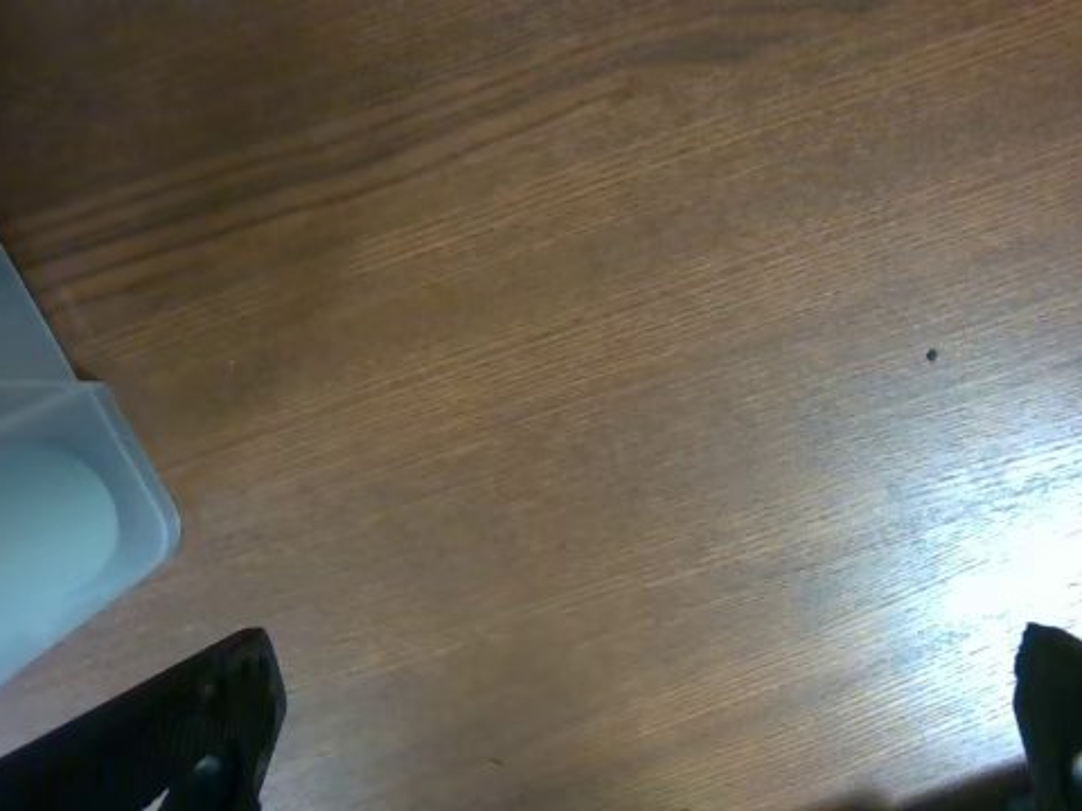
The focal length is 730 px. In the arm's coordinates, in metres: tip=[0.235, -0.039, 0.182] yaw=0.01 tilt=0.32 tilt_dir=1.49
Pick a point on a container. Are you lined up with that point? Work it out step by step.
Container: at (43, 505)
Going straight down, the gripper lands at: (618, 440)
Error right in the image ~ -0.216 m
Error up in the image ~ -0.023 m
Image right, in the arm's axes = (cos(yaw), sin(yaw)) = (cos(0.01), sin(0.01)) = (1.000, 0.010)
Image up, in the arm's axes = (-sin(yaw), cos(yaw)) = (-0.010, 1.000)
Move = error right * image right + error up * image up = -0.216 * (1.000, 0.010) + (-0.023) * (-0.010, 1.000) = (-0.216, -0.025) m
Goal = tip + move = (0.235, -0.039) + (-0.216, -0.025) = (0.019, -0.064) m
Length of the move = sqrt((-0.216)**2 + (-0.025)**2) = 0.217 m
Lined up (within 0.02 m)? 0.217 >= 0.02, so no
